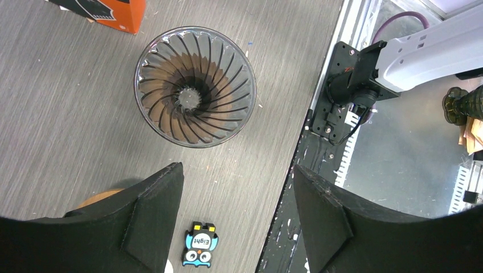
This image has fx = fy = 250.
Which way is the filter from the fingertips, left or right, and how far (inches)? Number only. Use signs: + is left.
+2.0
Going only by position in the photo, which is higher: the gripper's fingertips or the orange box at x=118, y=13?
The orange box at x=118, y=13.
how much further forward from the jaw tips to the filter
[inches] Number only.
5.8
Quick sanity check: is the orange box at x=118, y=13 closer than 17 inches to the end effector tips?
Yes.
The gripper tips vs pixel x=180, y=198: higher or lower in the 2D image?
Higher.
